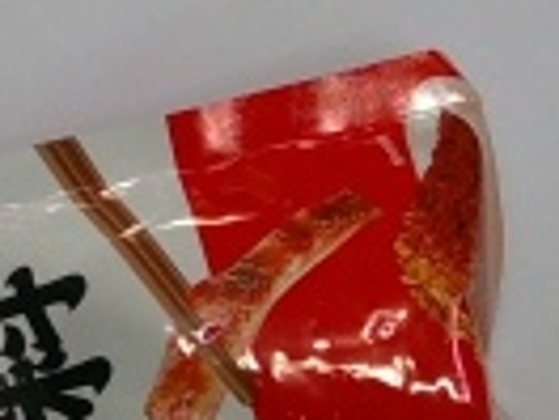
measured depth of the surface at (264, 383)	15 cm.
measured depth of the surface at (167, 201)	16 cm.
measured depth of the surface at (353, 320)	15 cm.
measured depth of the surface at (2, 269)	15 cm.
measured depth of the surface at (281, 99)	17 cm.
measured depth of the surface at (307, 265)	15 cm.
